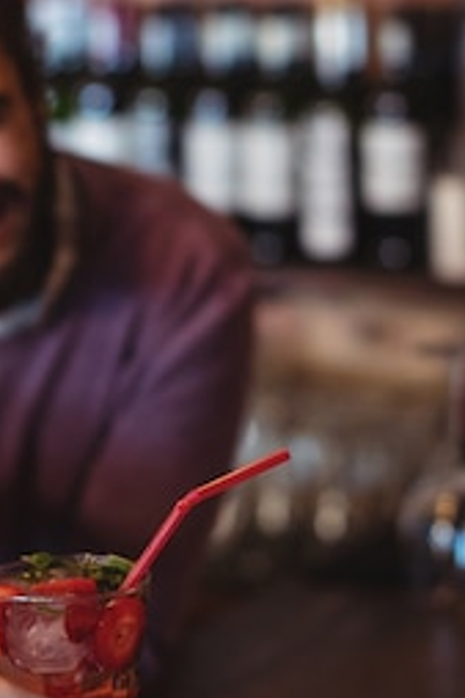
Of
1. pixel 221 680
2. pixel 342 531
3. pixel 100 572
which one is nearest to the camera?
pixel 100 572

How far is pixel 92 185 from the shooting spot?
2401 mm

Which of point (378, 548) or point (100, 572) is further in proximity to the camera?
point (378, 548)

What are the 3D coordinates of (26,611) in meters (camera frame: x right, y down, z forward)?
(-0.14, 0.18, 1.45)

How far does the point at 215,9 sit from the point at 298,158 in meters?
0.33

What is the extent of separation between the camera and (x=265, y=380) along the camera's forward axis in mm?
3800

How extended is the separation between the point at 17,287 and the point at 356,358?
1.53 metres

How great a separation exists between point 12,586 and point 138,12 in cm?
239

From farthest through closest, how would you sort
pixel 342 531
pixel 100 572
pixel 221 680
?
pixel 342 531, pixel 221 680, pixel 100 572

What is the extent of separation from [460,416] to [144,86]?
1.08m

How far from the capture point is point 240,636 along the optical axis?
234cm

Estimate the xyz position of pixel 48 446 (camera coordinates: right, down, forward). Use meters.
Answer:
(-0.20, 0.11, 2.37)

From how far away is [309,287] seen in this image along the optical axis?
11.2 ft

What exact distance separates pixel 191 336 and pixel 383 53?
1.35 m

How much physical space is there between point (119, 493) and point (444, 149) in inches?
51.1

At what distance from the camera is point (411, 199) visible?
3.39 metres

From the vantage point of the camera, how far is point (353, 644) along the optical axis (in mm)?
2319

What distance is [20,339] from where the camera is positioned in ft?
7.73

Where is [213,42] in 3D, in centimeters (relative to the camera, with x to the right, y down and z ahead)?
(-3, -50, 356)

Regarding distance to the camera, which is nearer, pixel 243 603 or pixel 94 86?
pixel 243 603

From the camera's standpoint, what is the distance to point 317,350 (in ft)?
12.4

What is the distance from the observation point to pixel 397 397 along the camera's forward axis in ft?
12.2

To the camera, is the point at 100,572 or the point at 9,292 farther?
the point at 9,292
